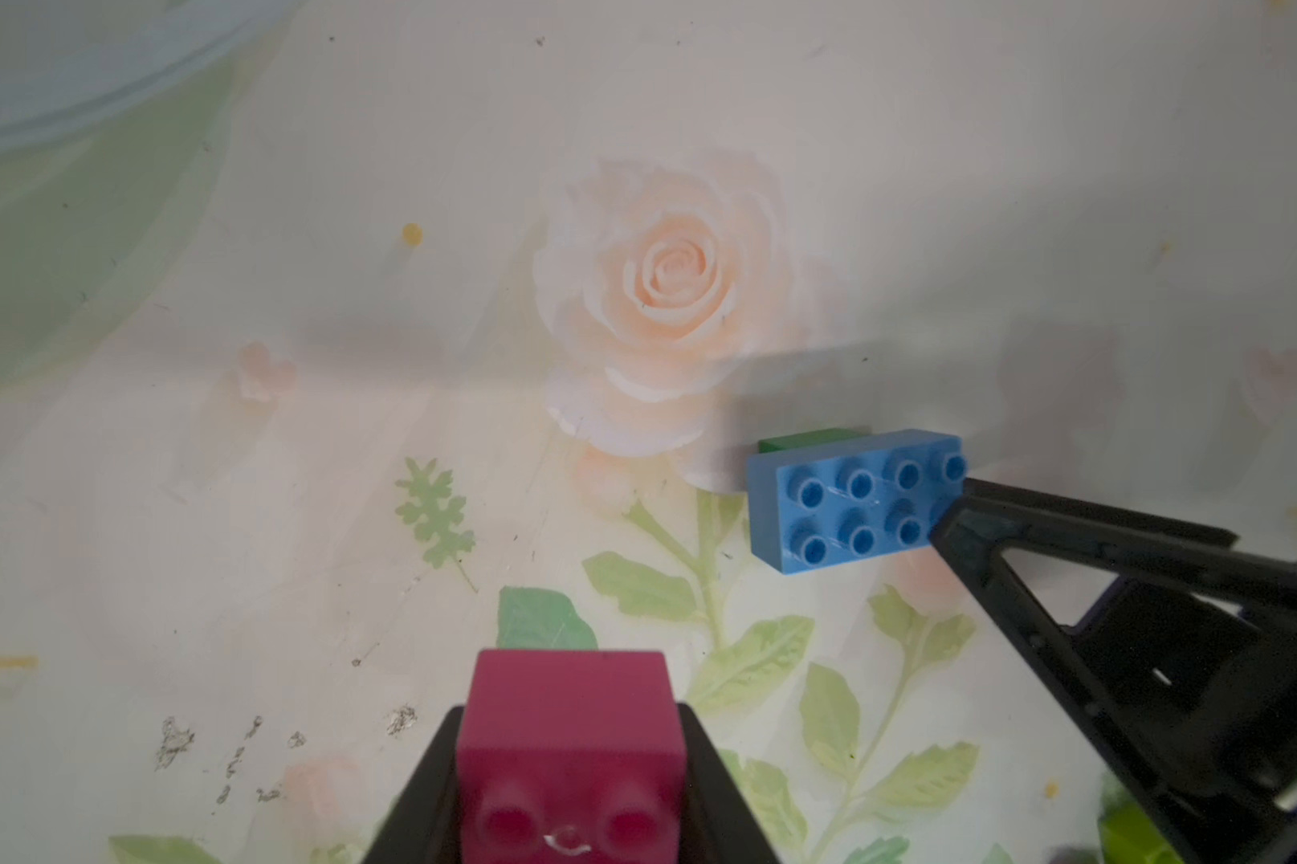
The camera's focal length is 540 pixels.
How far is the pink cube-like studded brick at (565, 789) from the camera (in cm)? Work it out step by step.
Actual size ≈ 3.0 cm
Endpoints: (460, 789), (682, 789)
Size in the image = 682 - 460 = 222 px
Depth = focal length * actual size / size in the image = 540 * 3.0 / 222 = 7.3 cm
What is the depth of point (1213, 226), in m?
0.23
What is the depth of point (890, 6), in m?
0.19
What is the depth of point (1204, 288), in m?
0.23
